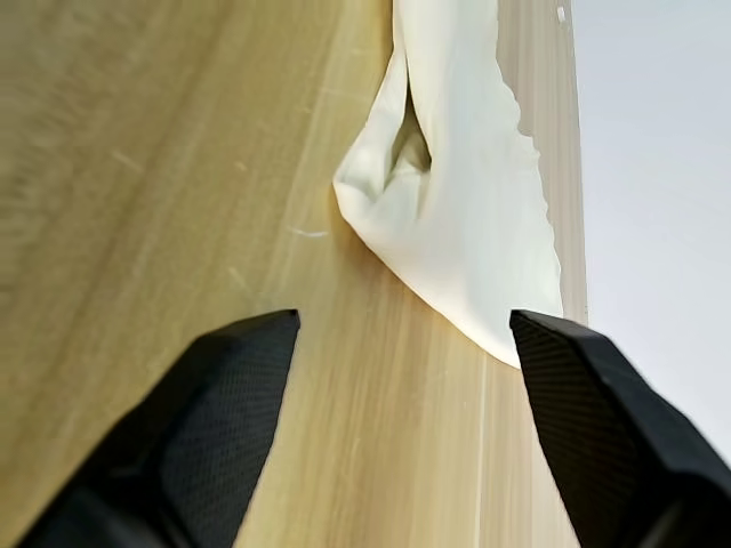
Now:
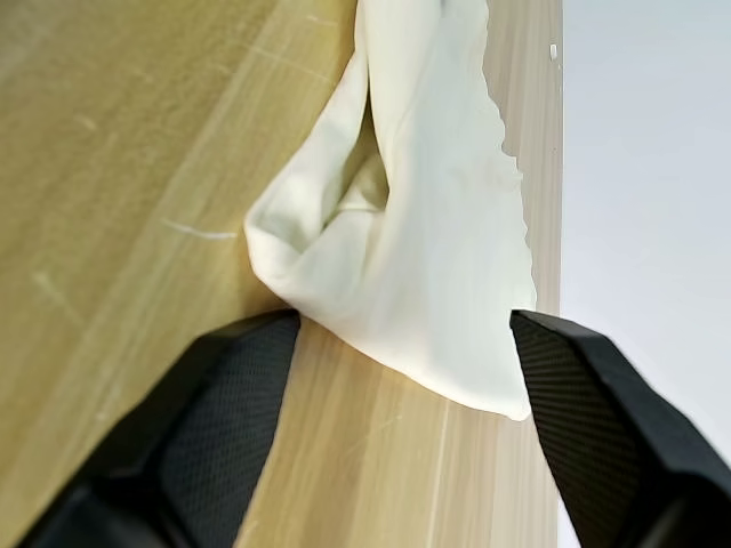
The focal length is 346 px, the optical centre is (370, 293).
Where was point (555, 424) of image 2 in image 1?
on the gripper
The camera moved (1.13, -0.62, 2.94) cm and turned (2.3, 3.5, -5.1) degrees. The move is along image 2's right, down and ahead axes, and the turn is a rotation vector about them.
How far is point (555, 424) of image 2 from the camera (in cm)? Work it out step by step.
In image 1: it moves with the camera, so can't triangulate
Depth ~ 7.4 cm
